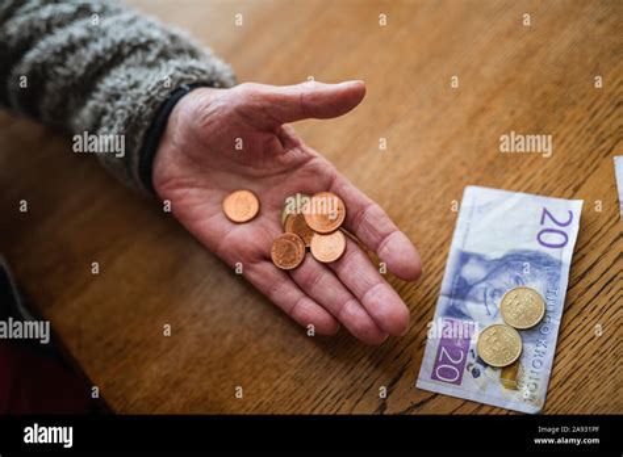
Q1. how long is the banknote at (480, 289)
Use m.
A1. 0.116

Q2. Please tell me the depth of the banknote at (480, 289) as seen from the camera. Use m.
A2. 0.467

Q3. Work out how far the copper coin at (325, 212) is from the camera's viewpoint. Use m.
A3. 0.483

